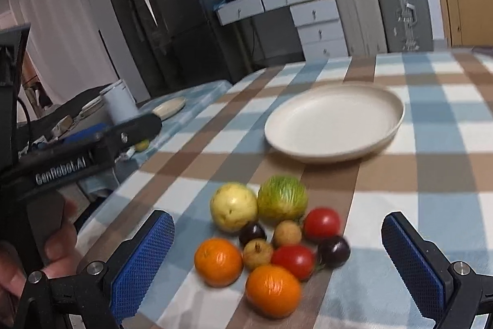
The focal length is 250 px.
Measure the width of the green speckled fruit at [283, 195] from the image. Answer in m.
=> 0.045 m
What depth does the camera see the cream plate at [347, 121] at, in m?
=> 0.353 m
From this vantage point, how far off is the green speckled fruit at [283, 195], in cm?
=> 21.4 cm
